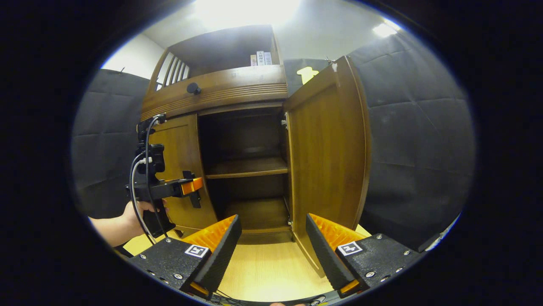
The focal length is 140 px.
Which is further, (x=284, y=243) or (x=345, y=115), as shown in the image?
(x=284, y=243)

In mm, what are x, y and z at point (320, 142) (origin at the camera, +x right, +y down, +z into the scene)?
(70, -23, 187)

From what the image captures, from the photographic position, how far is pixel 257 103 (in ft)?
1.12

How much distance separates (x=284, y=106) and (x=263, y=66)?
17.2 cm

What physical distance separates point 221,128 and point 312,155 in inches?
22.90

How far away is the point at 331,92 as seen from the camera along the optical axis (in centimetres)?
13.0

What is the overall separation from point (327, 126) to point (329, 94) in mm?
47

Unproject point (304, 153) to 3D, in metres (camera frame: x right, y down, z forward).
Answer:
(0.063, -0.007, 0.263)

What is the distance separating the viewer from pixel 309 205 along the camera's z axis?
263 mm

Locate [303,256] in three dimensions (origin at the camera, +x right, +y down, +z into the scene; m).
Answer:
(0.111, 0.401, 0.345)

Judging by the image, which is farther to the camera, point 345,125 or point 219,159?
point 219,159

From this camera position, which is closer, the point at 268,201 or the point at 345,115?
the point at 345,115

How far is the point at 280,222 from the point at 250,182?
1.103 feet

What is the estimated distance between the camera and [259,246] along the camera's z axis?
0.44 meters

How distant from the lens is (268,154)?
71.8 centimetres

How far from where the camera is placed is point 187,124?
1.101 ft

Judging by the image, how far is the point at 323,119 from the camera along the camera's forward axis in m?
0.17

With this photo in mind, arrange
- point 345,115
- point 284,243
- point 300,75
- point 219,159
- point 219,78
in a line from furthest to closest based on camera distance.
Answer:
point 300,75 > point 219,159 > point 284,243 > point 219,78 > point 345,115

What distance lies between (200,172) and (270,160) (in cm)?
28.2

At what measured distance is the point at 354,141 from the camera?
112 millimetres

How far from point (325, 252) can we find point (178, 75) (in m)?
0.94

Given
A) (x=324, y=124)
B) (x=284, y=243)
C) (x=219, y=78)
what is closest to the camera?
(x=324, y=124)

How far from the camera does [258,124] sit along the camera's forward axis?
2.271 feet
